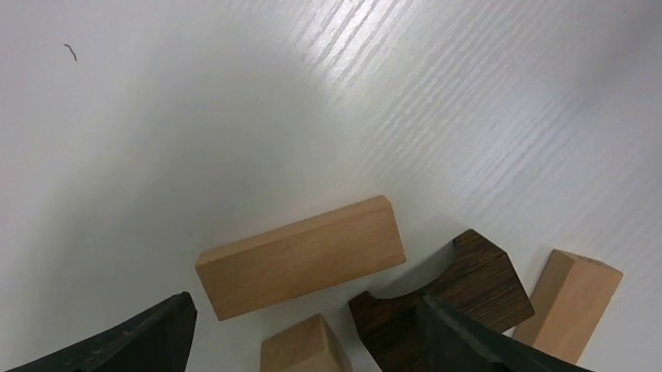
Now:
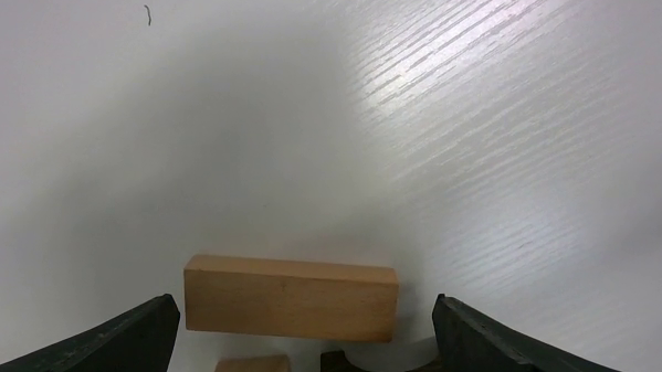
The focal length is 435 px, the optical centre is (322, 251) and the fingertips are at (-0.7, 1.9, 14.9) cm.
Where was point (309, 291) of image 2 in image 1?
[313, 243]
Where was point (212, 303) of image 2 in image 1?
[232, 287]
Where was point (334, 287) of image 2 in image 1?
[333, 231]
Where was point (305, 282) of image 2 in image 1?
[306, 236]
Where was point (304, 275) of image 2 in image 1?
[302, 231]
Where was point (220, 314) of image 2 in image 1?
[243, 295]
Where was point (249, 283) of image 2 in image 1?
[257, 256]
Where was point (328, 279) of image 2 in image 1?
[325, 226]
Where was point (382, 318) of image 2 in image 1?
[390, 241]
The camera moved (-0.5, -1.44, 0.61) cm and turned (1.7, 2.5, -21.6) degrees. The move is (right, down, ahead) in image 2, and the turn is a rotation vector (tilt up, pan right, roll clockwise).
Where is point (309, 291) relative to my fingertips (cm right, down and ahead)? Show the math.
In image 1: (313, 243)
Lens distortion: small
Corrected for the turn = (313, 243) rotated by (-1.7, -2.5, 21.6) degrees = (296, 249)
Parallax in y = 249 - 291 = -42 px
Pixels from centre = 249 - 251 = -2 px
Depth = (focal length × move down - pixels from centre × move ahead) / parallax = (435 × (-1.44) - (-2) × 0.61) / (-42) = (-626.4 - (-1.22)) / (-42) = -625.18 / (-42) = 14.9 cm
Right of the camera = (x - centre x) × depth / focal length = (309 - 322) × 14.9 / 435 = -0.4 cm
Down from the camera = (y - centre y) × depth / focal length = (291 - 251) × 14.9 / 435 = 1.4 cm
From the fingertips = (right, down, depth) - fingertips = (-0.4, 1.4, 14.9) - (-0.7, 1.9, 14.9) = (0.3, -0.5, 0.0) cm
Between the fingers? yes
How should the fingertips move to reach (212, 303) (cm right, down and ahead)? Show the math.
In image 1: (232, 287)
Lens distortion: small
Corrected for the turn = (232, 287) rotated by (-1.7, -2.5, 21.6) degrees = (203, 260)
Parallax in y = 260 - 303 = -43 px
Pixels from centre = 260 - 251 = 9 px
Depth = (focal length × move down - pixels from centre × move ahead) / parallax = (435 × (-1.44) - 9 × 0.61) / (-43) = (-626.4 - 5.49) / (-43) = -631.89 / (-43) = 14.7 cm
Right of the camera = (x - centre x) × depth / focal length = (212 - 322) × 14.7 / 435 = -3.7 cm
Down from the camera = (y - centre y) × depth / focal length = (303 - 251) × 14.7 / 435 = 1.8 cm
From the fingertips = (right, down, depth) - fingertips = (-3.7, 1.8, 14.7) - (-0.7, 1.9, 14.9) = (-3.0, -0.1, -0.2) cm
Between the fingers? maybe
